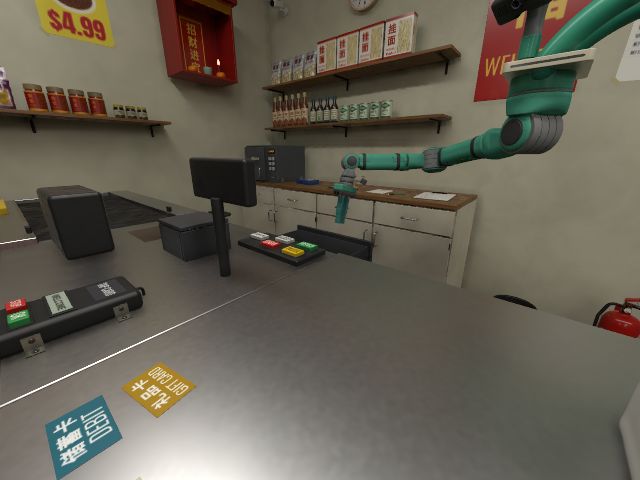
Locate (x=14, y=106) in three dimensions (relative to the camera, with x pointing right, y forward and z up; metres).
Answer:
(-1.728, 1.517, 0.755)

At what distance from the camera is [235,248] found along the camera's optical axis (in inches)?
34.84

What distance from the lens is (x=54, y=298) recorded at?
1.637 ft

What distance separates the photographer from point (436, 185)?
2063 millimetres

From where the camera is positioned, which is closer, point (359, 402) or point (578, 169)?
point (359, 402)

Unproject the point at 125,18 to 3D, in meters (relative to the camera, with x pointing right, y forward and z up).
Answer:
(-1.369, 1.888, 1.559)

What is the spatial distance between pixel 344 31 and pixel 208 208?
197.8cm

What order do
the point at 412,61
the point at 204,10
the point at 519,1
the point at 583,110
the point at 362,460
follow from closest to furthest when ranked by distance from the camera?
the point at 362,460 → the point at 519,1 → the point at 583,110 → the point at 412,61 → the point at 204,10

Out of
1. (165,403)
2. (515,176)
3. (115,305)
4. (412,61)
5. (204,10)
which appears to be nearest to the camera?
(165,403)

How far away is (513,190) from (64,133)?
2984 mm

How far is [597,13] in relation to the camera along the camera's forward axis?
61.3 centimetres

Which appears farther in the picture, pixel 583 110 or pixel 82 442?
pixel 583 110

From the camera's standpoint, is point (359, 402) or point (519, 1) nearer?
point (359, 402)

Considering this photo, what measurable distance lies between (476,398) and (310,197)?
196.3 cm

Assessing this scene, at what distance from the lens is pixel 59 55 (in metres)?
1.686

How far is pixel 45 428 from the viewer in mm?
310

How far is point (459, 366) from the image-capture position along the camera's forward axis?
1.314ft

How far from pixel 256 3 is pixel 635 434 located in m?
3.523

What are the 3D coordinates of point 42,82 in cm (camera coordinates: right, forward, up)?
(-171.2, 165.5, 97.2)

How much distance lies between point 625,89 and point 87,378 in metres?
2.332

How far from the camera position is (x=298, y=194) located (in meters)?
2.291

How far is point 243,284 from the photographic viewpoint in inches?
25.42

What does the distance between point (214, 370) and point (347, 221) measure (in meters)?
1.702
